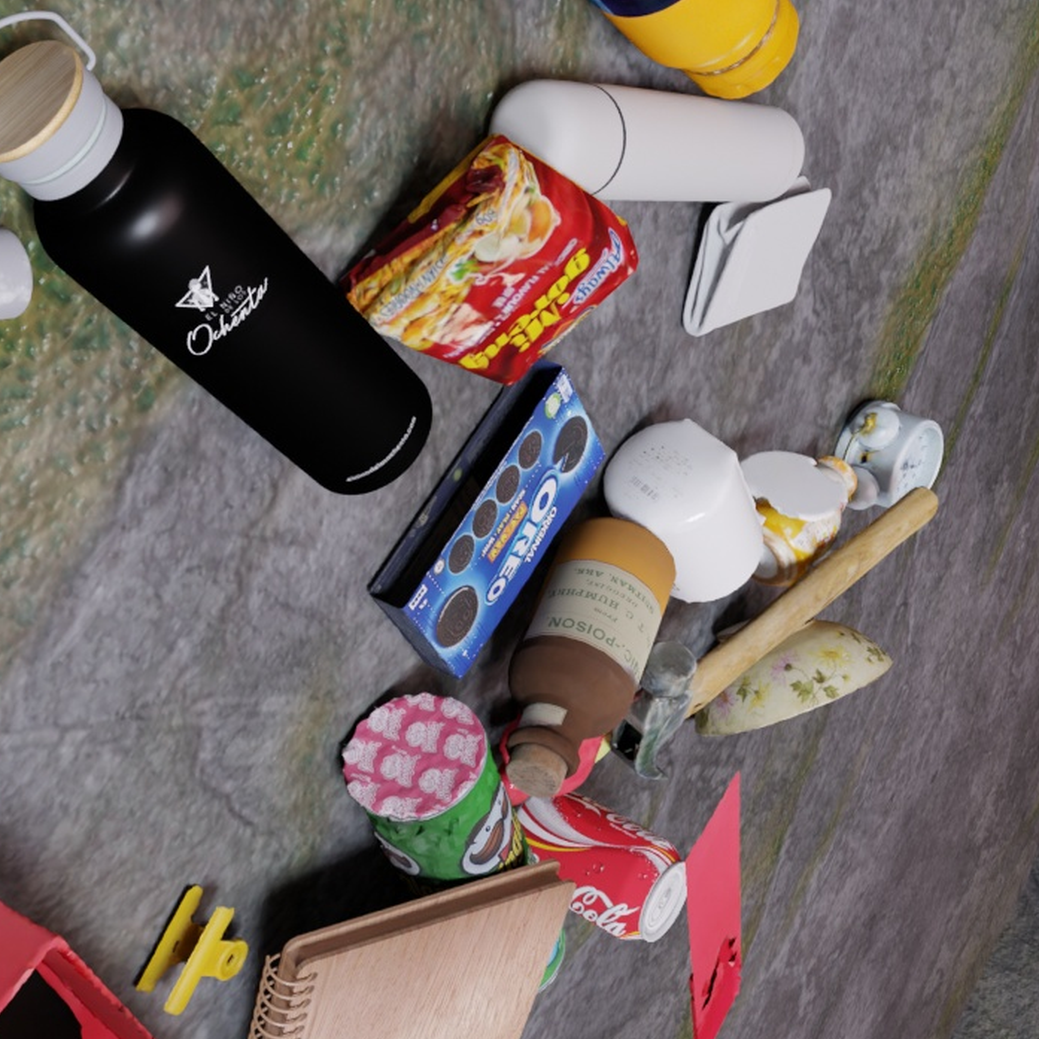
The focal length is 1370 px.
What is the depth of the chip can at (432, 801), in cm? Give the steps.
Edges: (400, 695), (470, 881)
Real span across the view ≈ 10.7 cm
Apparent span = √((470 - 400)² + (881 - 695)²) = 199 px
Depth = focal length × real span / apparent span = 1370 × 10.7 / 199 = 73.7 cm
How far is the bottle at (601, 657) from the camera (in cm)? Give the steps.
Edges: (629, 520), (519, 798)
Real span across the view ≈ 15.9 cm
Apparent span = √((629 - 519)² + (798 - 520)²) = 299 px
Depth = focal length × real span / apparent span = 1370 × 15.9 / 299 = 72.9 cm
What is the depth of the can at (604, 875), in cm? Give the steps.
Edges: (517, 809), (685, 903)
Real span across the view ≈ 11.7 cm
Apparent span = √((685 - 517)² + (903 - 809)²) = 193 px
Depth = focal length × real span / apparent span = 1370 × 11.7 / 193 = 83.1 cm
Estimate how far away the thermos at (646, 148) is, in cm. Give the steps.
Edges: (489, 130), (805, 158)
Real span across the view ≈ 15.7 cm
Apparent span = √((805 - 489)² + (158 - 130)²) = 317 px
Depth = focal length × real span / apparent span = 1370 × 15.7 / 317 = 67.9 cm
